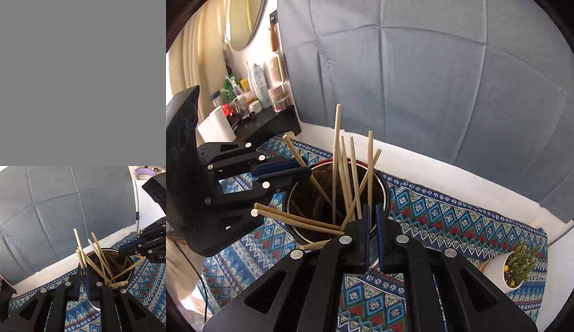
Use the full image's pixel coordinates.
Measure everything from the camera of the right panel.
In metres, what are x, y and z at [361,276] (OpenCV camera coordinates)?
(-0.014, 0.179, 0.221)

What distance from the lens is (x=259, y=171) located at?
0.411ft

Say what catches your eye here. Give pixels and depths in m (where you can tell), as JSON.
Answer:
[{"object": "white pot", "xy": [515, 266]}, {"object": "blue patterned cloth", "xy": [434, 212], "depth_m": 0.299}, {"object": "upright chopstick", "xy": [370, 164]}]

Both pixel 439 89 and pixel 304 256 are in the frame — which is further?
pixel 439 89

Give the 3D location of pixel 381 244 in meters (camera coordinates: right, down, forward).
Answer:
(0.007, 0.040, 0.079)

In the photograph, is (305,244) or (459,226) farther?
(459,226)

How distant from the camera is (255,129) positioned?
0.445 metres

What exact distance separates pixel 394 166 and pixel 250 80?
769 mm

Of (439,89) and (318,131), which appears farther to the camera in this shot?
(318,131)

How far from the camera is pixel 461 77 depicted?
0.222 m

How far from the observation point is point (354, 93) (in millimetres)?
376

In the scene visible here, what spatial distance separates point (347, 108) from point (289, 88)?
0.284 m

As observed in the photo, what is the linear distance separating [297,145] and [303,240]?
15.73 inches

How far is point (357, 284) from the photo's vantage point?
0.211 meters

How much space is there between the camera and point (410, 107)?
1.079ft

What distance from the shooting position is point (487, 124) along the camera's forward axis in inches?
9.84

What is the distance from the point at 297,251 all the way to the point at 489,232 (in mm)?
363

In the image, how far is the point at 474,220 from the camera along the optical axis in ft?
0.878
